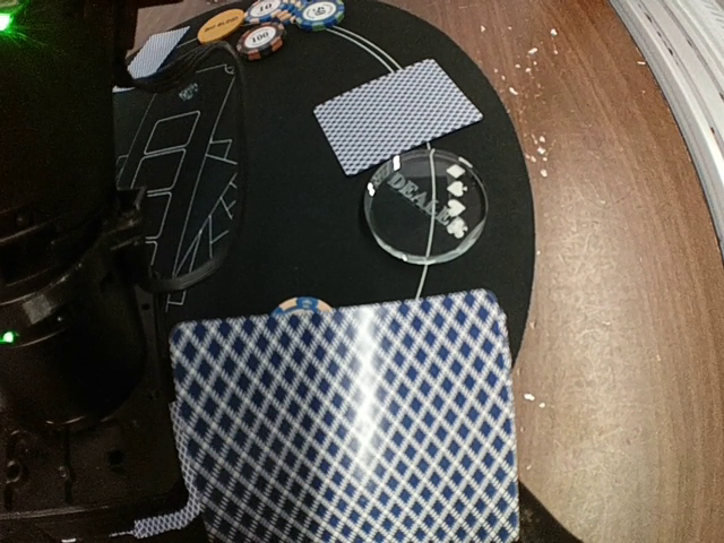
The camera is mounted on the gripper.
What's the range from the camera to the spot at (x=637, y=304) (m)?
about 0.155 m
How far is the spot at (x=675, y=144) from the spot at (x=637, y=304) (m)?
about 0.114 m
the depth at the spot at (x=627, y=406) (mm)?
about 143 mm
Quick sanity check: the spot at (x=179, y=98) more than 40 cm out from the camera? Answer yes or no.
no
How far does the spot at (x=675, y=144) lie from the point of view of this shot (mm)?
about 173 mm
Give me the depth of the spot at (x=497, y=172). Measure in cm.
about 18.5 cm
